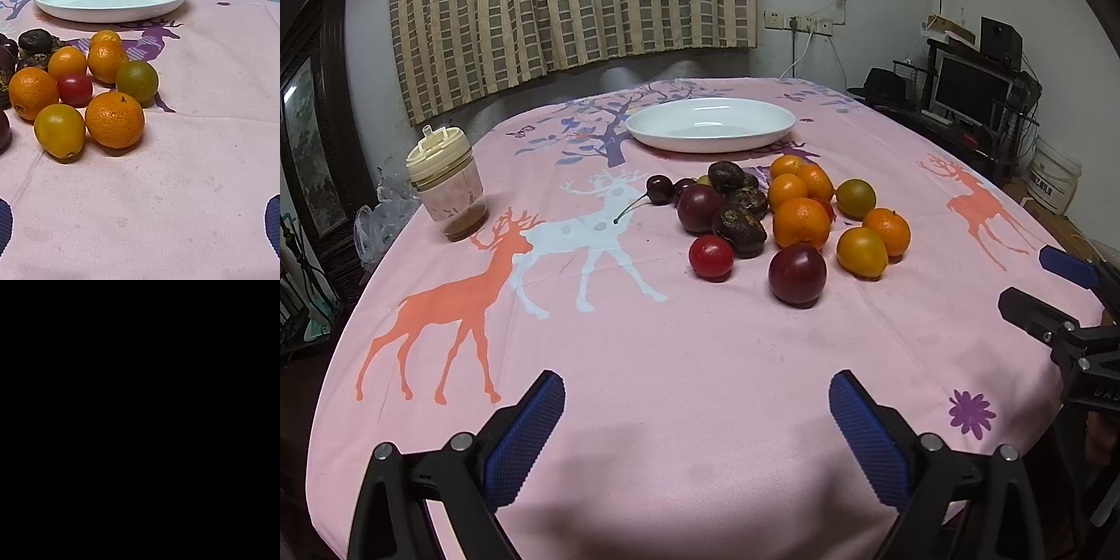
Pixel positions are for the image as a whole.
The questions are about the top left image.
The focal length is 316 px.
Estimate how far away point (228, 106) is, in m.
0.28
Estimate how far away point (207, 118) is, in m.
0.27
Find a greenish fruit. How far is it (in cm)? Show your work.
Location: (137, 82)
Endpoints: (119, 68), (157, 92)
Size in pixels = √((157 − 119)² + (92 − 68)²) = 45 px
Real size ≈ 3.9 cm
Distance from the camera = focal length × real size ÷ size in pixels = 316 × 3.9 ÷ 45 = 27.4 cm
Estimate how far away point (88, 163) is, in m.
0.22
